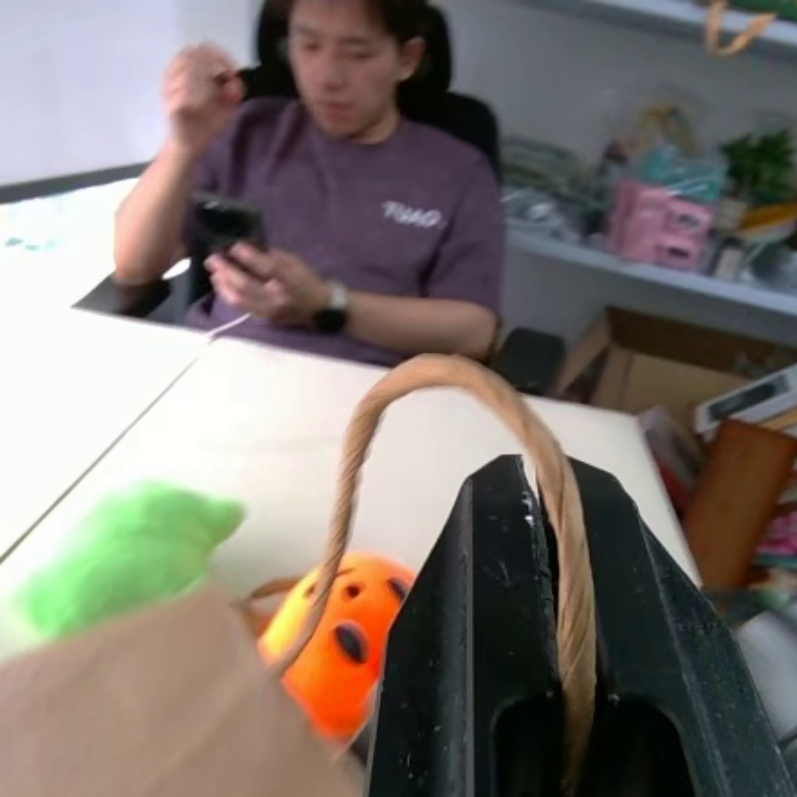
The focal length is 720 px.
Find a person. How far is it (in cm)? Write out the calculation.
Position in the image: (361, 199)
Opposite edges: (137, 183), (498, 183)
Apparent size = 498 − 137 = 361 px
Real size ≈ 50.4 cm
Distance = focal length × real size / apparent size = 720 × 50.4 / 361 = 100.5 cm
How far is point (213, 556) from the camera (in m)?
0.39
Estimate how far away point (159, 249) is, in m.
0.98
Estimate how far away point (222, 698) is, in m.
0.20
